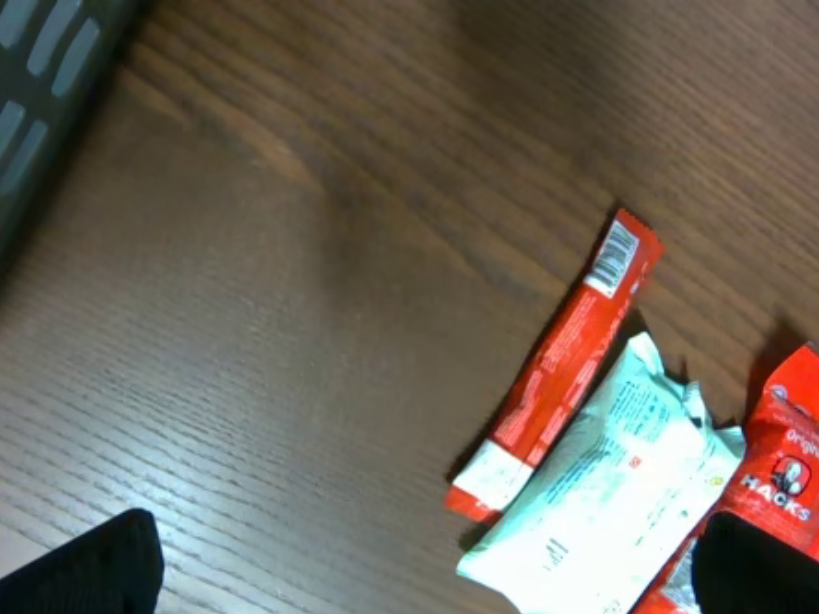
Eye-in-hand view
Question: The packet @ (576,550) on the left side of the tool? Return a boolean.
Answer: False

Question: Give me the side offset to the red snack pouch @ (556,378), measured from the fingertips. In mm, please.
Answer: Right by 60 mm

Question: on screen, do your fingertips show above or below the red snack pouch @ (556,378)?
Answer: Below

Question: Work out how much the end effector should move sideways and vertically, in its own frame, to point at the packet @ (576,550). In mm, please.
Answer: Right by 67 mm, down by 127 mm

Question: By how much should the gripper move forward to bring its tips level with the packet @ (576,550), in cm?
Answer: 12.1 cm

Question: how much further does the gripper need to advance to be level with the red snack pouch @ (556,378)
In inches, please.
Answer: 6.3 in

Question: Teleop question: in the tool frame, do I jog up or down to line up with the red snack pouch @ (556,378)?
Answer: Down

